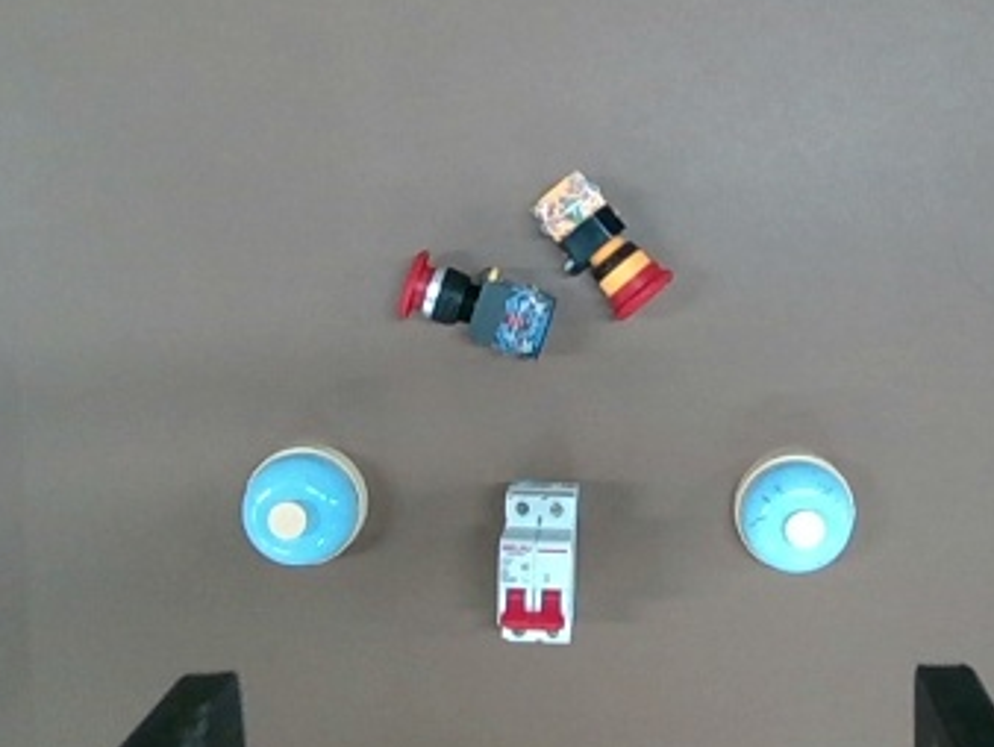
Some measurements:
Q: how far left-right is the white circuit breaker relative to the hand
(in centimetres) Round it. Digits only. Use signs: + is right.
A: -4
Q: 60 centimetres forward along the gripper axis — would that still leave it short of the white circuit breaker?
A: No.
